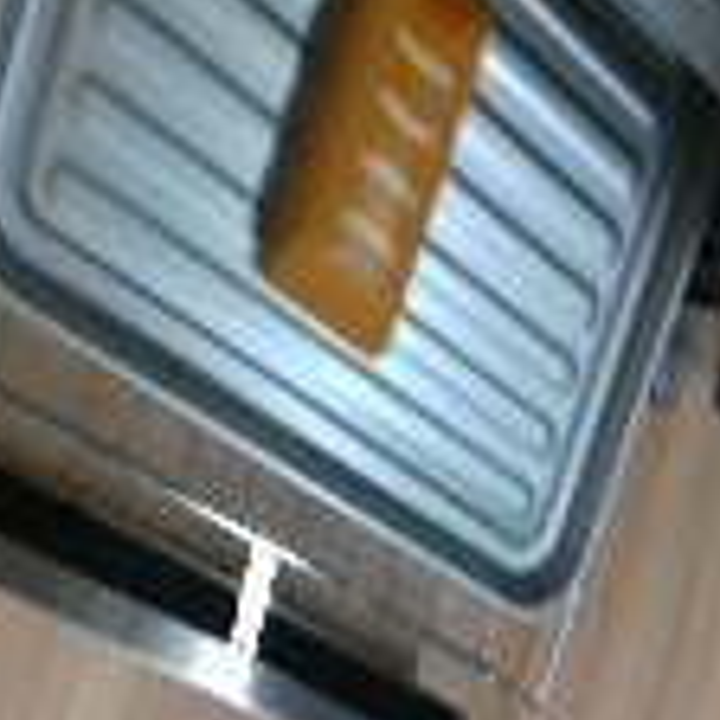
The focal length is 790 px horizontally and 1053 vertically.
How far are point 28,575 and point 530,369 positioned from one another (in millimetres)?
229

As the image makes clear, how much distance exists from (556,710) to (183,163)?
1.021 ft

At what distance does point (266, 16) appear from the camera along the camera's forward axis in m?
0.304

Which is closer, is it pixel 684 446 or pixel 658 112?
pixel 658 112

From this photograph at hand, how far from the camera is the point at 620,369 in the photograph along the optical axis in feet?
1.203

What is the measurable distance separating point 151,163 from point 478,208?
134 millimetres

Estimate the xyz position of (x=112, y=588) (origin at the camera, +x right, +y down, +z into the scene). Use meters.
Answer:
(-0.112, 0.077, 0.361)

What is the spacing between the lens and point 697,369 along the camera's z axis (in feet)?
1.545

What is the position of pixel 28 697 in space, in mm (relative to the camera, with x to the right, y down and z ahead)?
(-147, 113, 357)

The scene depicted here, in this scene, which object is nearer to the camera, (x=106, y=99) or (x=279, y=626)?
(x=106, y=99)

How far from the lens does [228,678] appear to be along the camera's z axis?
1.254 ft

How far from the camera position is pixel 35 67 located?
28.3cm

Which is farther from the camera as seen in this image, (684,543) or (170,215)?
(684,543)

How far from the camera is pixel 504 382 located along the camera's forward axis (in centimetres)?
35.1

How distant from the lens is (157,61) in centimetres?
29.6

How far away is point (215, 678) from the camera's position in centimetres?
37.9

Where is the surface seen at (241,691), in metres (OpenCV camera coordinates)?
(-0.057, 0.120, 0.384)

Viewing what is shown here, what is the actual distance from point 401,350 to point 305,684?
5.73 inches

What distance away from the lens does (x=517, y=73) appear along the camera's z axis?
332 mm

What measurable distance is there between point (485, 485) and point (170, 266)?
0.154m

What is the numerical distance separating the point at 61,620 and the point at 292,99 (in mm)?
201
